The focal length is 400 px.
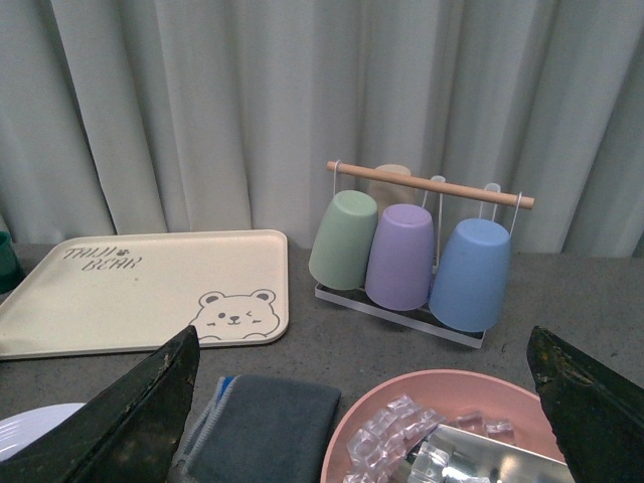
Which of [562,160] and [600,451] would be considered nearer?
[600,451]

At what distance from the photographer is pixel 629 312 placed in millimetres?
550

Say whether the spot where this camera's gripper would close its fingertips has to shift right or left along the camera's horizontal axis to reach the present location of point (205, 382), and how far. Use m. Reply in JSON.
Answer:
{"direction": "left", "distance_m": 0.136}

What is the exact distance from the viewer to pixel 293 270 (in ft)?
2.081

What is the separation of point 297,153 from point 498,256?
0.343 m

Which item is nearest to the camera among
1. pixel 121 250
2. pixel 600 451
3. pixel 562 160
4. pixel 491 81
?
pixel 600 451

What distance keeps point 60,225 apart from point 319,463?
1.968 ft

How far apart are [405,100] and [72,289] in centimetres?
55.2

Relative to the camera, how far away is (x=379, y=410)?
326 mm

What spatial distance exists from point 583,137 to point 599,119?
3.0 cm

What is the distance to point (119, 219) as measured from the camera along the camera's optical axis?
0.664 meters

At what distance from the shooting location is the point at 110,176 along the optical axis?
0.609 metres

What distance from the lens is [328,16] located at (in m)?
0.510

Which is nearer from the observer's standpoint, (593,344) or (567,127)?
(593,344)

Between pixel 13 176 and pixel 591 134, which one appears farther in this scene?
pixel 13 176

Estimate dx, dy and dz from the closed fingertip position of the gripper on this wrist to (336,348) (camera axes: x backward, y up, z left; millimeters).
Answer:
(-385, -101, -9)

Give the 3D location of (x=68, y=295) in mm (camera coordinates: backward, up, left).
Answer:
(-568, -70, 362)

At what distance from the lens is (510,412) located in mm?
317

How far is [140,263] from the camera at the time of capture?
2.088 feet

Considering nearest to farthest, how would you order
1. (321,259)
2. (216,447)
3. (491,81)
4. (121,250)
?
(216,447)
(321,259)
(491,81)
(121,250)

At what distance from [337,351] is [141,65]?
47.5cm

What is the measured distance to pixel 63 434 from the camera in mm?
65

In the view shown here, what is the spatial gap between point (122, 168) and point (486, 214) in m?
0.527

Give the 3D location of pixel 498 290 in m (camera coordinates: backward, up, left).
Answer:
(-0.412, -0.045, -0.182)

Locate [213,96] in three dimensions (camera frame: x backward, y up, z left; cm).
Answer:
(-56.2, 21.2, 15.3)

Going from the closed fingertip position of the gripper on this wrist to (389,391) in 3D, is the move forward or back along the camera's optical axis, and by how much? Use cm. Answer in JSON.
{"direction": "forward", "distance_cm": 22.8}

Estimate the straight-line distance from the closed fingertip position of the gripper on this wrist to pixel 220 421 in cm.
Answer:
32.8
